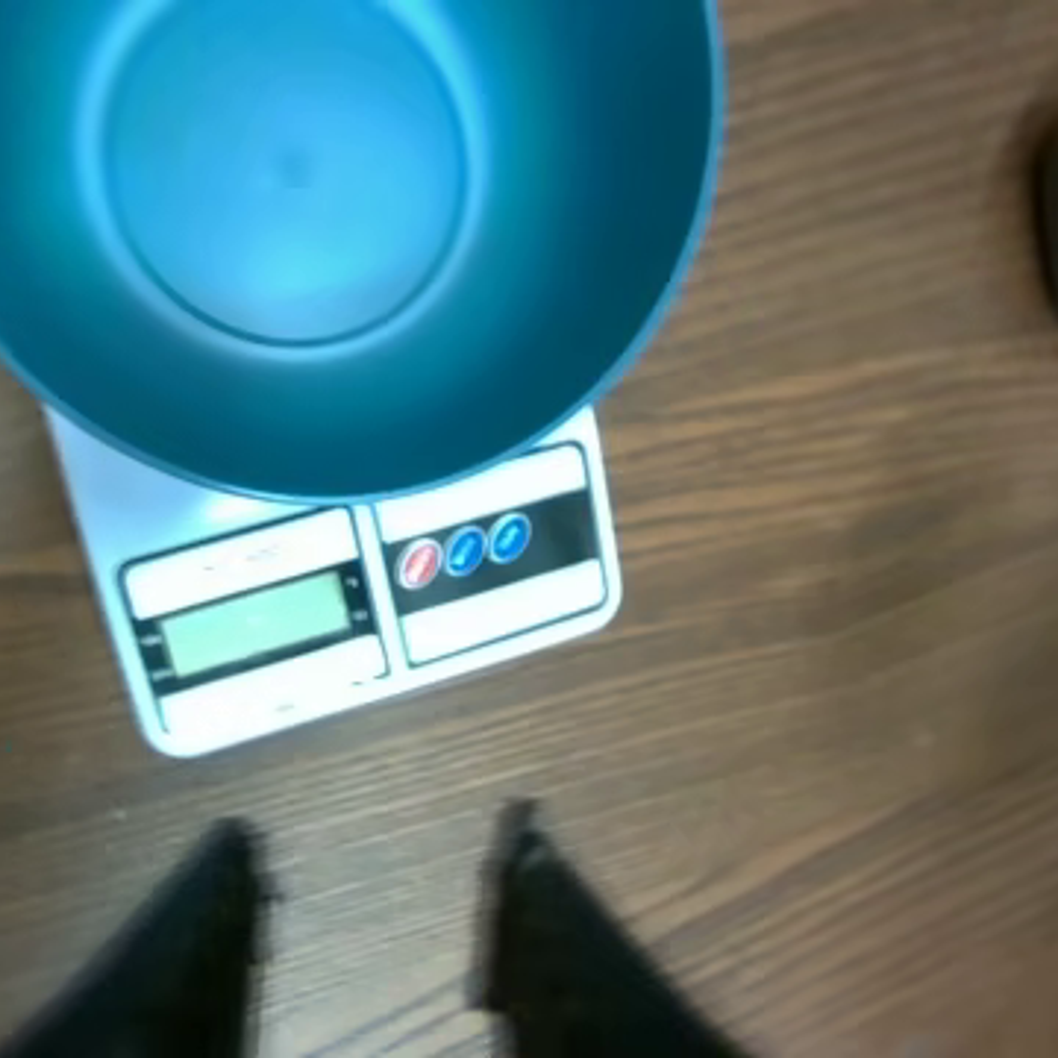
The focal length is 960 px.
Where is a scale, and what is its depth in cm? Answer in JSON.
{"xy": [292, 612], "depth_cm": 27.6}
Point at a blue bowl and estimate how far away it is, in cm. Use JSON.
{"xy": [312, 221], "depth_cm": 24.9}
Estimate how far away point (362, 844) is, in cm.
30.7
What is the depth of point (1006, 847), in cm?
36.6
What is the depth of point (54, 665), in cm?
28.1
